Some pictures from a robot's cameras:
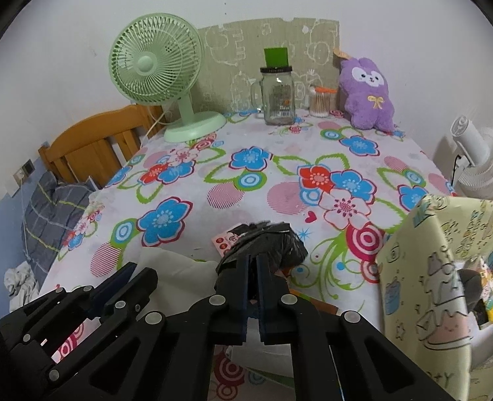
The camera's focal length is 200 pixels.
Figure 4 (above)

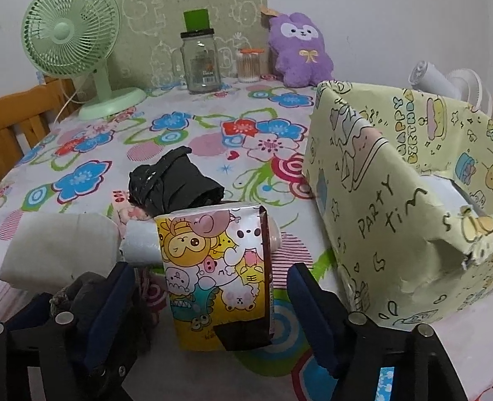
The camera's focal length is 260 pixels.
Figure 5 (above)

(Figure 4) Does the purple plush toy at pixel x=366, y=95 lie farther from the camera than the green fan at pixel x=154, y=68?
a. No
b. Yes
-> b
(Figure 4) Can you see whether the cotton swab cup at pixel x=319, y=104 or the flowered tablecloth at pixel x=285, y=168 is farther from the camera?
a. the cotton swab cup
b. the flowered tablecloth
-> a
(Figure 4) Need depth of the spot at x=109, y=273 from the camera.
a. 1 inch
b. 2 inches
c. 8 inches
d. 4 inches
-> c
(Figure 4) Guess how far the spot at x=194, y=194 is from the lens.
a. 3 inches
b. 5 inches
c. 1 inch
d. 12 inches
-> d
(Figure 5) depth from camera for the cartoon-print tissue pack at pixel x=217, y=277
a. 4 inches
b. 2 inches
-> a
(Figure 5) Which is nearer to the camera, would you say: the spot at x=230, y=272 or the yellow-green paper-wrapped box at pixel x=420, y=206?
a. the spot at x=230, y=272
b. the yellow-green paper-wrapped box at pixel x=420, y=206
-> b
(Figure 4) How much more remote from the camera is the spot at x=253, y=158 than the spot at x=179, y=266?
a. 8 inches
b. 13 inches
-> a
